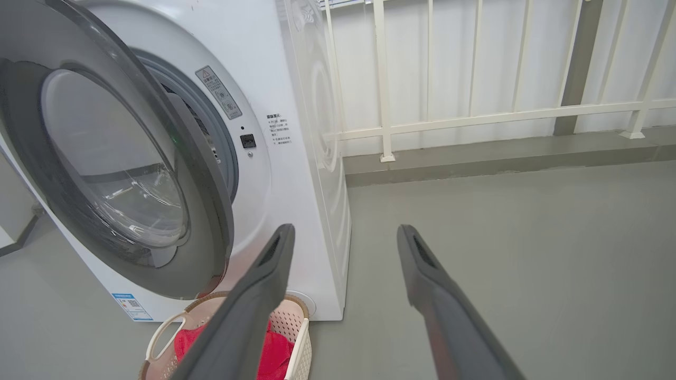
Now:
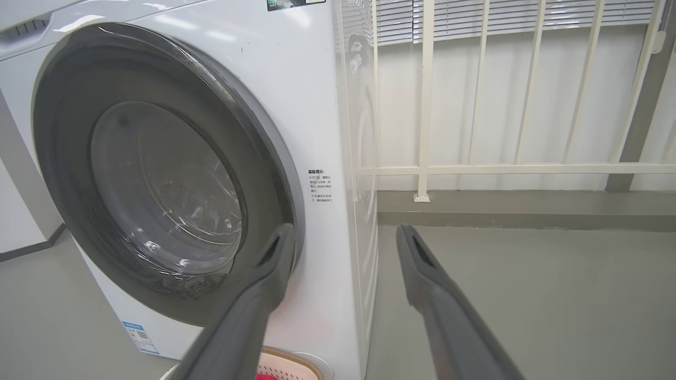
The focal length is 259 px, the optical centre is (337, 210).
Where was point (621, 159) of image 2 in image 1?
[563, 103]
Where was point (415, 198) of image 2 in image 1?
[381, 159]
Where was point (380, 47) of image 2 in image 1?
[333, 10]
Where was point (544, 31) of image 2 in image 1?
out of view
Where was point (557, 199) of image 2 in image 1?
[510, 146]
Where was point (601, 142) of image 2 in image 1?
[545, 90]
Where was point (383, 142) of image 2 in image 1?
[346, 107]
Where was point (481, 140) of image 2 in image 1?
[438, 97]
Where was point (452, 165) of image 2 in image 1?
[413, 123]
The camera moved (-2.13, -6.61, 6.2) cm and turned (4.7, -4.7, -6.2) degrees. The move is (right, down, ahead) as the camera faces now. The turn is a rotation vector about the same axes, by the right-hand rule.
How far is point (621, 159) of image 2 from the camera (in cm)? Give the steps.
In image 1: (563, 103)
Lens distortion: too large to triangulate
Depth by eye: about 114.2 cm
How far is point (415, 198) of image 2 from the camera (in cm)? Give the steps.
In image 1: (381, 159)
Lens distortion: small
Without the rotation = (381, 159) rotated by (-4.7, 4.7, 6.2) degrees = (407, 186)
Disparity in y = 186 - 198 = -12 px
Pixels from centre = 186 - 210 = -24 px
Depth = (focal length * move down - pixels from centre * move ahead) / disparity = (259 * (-6.61) - (-24) * 6.2) / (-12) = (-1711.99 - (-148.8)) / (-12) = -1563.19 / (-12) = 130.3 cm
